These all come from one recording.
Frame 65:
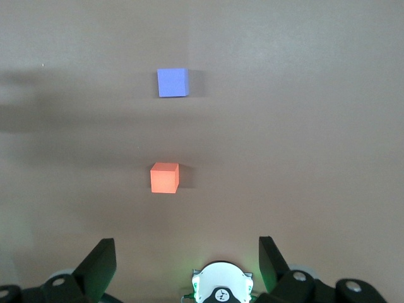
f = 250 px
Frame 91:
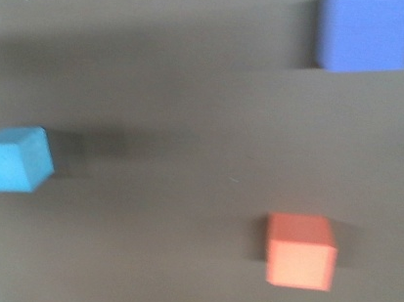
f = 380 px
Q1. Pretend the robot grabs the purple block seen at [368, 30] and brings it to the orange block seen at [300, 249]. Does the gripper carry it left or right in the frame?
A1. left

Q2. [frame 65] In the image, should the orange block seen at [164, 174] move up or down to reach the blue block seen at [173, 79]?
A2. up

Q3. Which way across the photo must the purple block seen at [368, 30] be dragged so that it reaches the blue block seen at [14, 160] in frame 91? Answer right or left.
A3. left

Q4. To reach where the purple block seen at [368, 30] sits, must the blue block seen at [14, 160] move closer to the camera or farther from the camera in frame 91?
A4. closer

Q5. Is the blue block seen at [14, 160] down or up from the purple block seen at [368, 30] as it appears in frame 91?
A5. down

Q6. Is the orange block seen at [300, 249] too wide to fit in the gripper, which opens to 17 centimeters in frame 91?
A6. No

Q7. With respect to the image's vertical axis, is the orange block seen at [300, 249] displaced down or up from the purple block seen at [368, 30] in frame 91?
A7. down

